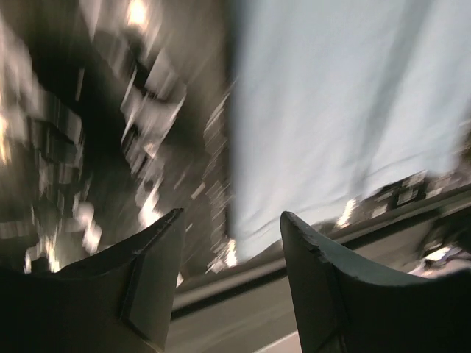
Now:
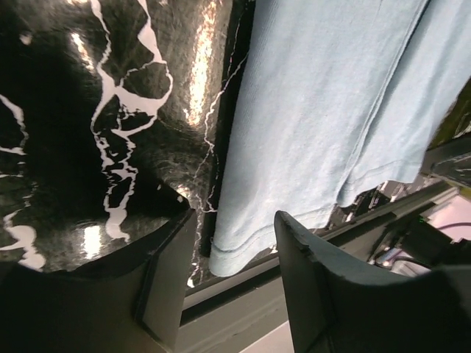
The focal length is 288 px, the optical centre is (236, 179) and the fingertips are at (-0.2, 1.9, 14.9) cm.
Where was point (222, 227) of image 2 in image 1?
[236, 214]
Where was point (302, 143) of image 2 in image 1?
[307, 139]
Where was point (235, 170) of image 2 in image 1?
[240, 165]
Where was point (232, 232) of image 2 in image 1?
[246, 218]
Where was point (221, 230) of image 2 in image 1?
[236, 217]
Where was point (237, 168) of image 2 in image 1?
[241, 162]
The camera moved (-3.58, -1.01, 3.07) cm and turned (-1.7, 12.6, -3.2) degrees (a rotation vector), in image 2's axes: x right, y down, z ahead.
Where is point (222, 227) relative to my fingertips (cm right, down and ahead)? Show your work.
Match in image 1: (236, 214)
Lens distortion: small
Corrected for the turn = (236, 214) rotated by (1.7, -12.6, 3.2) degrees = (170, 204)
Parallax in x = 170 - 222 = -52 px
Pixels from centre = 170 - 236 = -66 px
Depth = (focal length × move right - pixels from centre × move ahead) / parallax = (288 × (-3.58) - (-66) × 3.07) / (-52) = (-1031.04 - (-202.62)) / (-52) = -828.42 / (-52) = 15.9 cm
Right of the camera = (x - centre x) × depth / focal length = (222 - 236) × 15.9 / 288 = -0.8 cm
Down from the camera = (y - centre y) × depth / focal length = (227 - 179) × 15.9 / 288 = 2.7 cm
From the fingertips = (right, down, depth) - fingertips = (-0.8, 2.7, 15.9) - (-0.2, 1.9, 14.9) = (-0.6, 0.8, 1.0) cm
Would the fingertips close on that exact spot? maybe
